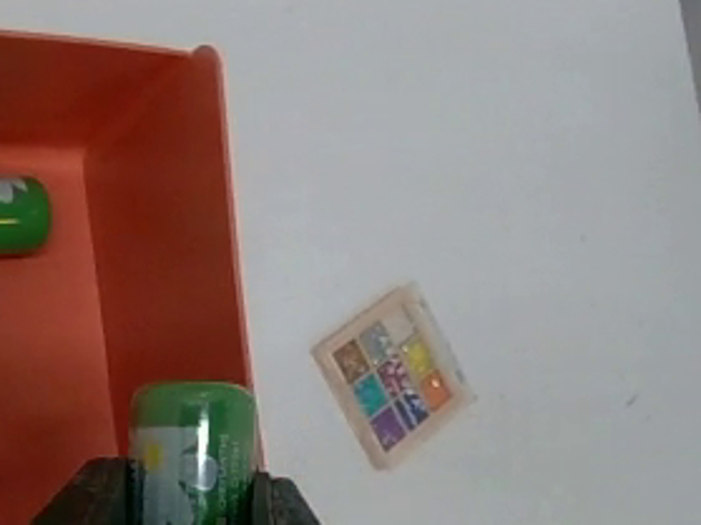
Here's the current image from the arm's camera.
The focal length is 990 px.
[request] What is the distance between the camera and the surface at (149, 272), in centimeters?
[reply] 22.8 centimeters.
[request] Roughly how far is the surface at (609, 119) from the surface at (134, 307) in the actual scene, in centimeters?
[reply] Straight line: 48.9 centimeters.
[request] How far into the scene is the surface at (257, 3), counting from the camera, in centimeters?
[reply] Its depth is about 50.5 centimeters.
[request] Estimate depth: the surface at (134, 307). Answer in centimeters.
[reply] About 23.3 centimeters.
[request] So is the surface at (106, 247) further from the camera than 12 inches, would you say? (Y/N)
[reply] N
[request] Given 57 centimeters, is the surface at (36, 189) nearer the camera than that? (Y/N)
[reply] Y
